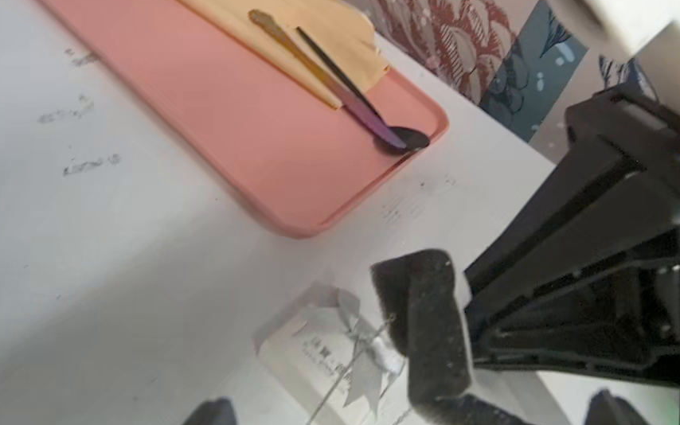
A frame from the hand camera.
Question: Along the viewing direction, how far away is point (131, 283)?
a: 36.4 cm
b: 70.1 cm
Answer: a

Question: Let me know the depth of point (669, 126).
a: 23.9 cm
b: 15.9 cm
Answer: b

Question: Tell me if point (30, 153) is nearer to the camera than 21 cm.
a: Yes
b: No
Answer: b

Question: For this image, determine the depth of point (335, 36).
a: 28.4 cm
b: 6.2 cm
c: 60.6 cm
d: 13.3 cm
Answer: c

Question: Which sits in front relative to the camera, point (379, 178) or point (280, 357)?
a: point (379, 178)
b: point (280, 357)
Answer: b

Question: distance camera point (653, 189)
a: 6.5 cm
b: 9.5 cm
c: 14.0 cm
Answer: c

